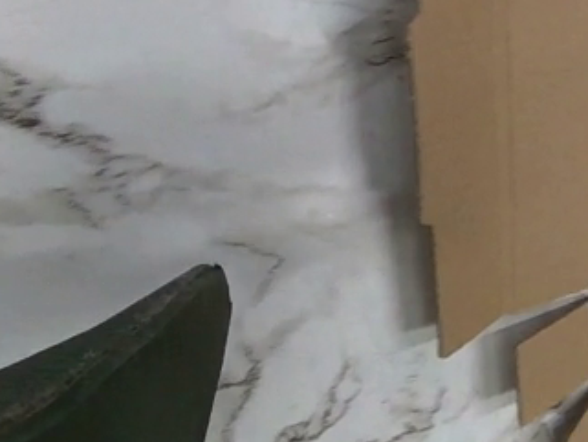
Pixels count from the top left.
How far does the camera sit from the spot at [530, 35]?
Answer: 19.1 centimeters
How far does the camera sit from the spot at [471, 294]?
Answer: 20.3 centimeters
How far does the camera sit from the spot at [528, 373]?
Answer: 22.4 centimeters
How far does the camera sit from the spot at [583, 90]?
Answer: 20.2 centimeters
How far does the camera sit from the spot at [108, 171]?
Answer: 17.4 centimeters
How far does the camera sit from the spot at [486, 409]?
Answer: 22.7 centimeters
